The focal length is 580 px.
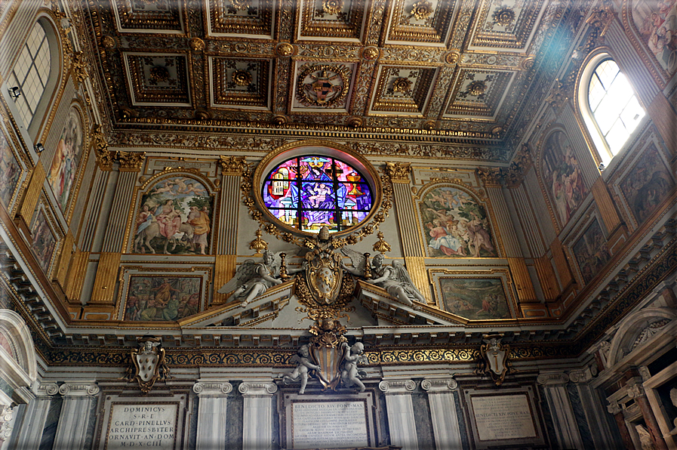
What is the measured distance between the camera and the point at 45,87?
9.56m

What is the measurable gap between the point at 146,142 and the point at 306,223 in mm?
4098

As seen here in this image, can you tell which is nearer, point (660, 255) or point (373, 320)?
point (660, 255)

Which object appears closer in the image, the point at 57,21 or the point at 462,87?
the point at 57,21

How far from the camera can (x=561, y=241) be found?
11594 millimetres

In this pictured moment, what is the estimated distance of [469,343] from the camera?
35.1 feet

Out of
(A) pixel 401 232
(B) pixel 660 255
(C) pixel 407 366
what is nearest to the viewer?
(B) pixel 660 255

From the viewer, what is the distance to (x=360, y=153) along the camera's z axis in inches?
534

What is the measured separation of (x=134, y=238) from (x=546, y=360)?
823 cm

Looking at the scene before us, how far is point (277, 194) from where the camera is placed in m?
12.9

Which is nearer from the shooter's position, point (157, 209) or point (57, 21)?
point (57, 21)

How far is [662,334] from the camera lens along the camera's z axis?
8328 millimetres

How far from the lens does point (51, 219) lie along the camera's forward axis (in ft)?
32.0

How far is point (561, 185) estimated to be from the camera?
1177 centimetres

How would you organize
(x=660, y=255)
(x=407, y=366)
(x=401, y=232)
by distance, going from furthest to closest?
(x=401, y=232)
(x=407, y=366)
(x=660, y=255)

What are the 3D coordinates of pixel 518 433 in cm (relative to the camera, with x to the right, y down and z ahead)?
(309, 357, 998)

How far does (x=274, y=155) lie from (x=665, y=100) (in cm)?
783

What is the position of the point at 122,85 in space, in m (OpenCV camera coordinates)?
(-4.68, -3.02, 12.58)

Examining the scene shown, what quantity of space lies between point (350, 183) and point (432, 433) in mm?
5869

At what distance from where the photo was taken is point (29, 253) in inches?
327

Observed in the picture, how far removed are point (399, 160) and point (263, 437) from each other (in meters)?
7.04

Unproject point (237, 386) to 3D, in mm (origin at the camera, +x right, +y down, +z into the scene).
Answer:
(-1723, 2758, 9891)

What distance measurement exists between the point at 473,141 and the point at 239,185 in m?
5.75
